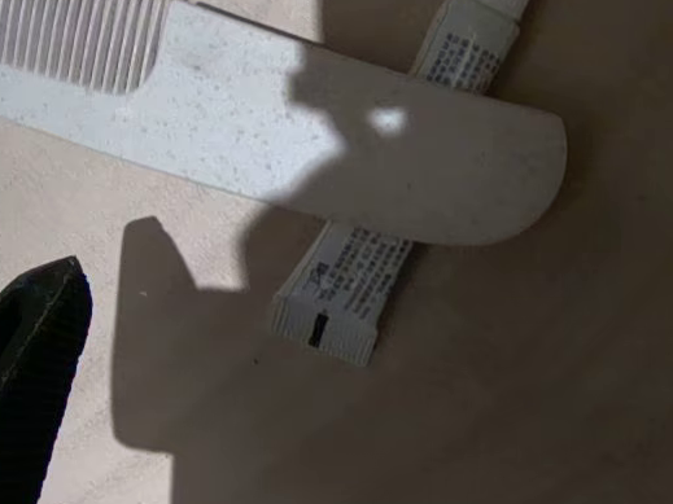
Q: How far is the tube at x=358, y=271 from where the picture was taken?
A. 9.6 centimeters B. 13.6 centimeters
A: B
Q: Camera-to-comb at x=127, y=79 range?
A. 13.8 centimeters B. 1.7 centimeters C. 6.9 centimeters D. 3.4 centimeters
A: A
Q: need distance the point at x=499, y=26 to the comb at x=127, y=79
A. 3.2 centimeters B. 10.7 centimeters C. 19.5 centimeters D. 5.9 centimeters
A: D
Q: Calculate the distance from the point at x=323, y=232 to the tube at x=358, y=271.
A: 0.8 centimeters.
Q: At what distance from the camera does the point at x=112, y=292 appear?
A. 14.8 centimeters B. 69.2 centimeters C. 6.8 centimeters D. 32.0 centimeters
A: A
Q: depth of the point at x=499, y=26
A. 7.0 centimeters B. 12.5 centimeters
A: B
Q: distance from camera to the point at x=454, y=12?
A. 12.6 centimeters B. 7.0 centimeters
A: A
